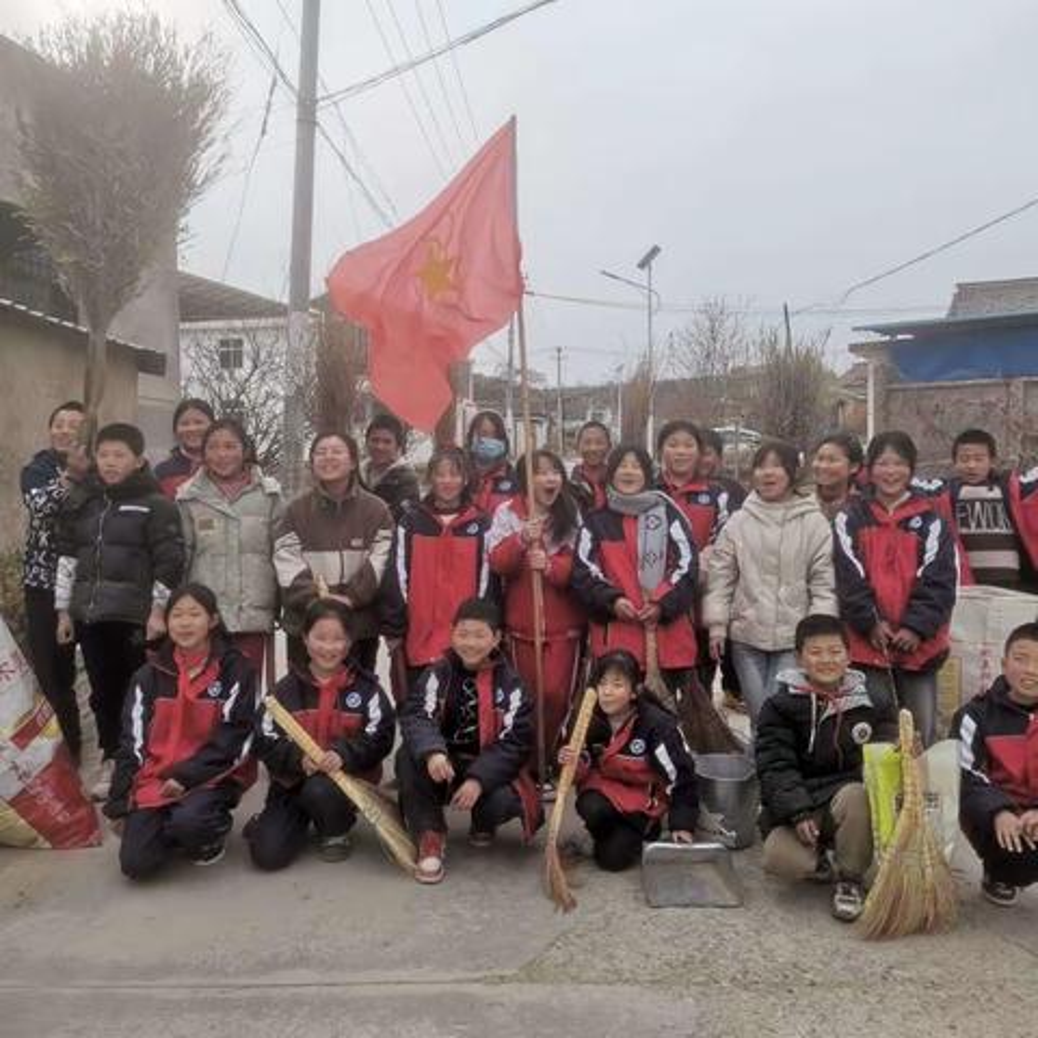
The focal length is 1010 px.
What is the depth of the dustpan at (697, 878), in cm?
355.5
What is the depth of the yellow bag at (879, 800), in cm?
334.0
